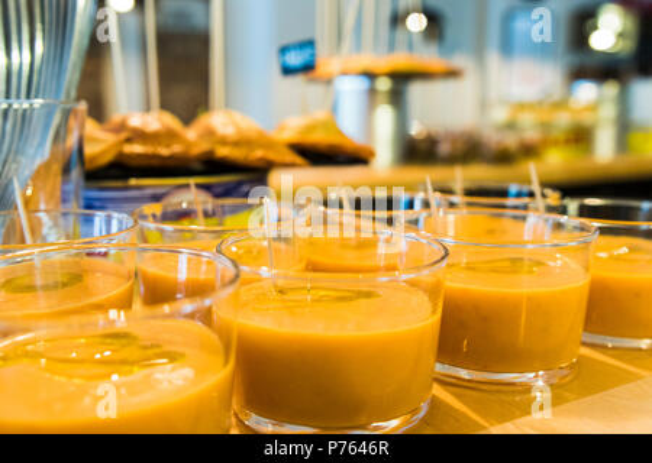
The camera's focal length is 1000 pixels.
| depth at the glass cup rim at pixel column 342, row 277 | 0.350 m |
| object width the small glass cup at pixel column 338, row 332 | 0.081 m |
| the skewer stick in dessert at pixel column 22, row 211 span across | 0.004 m |
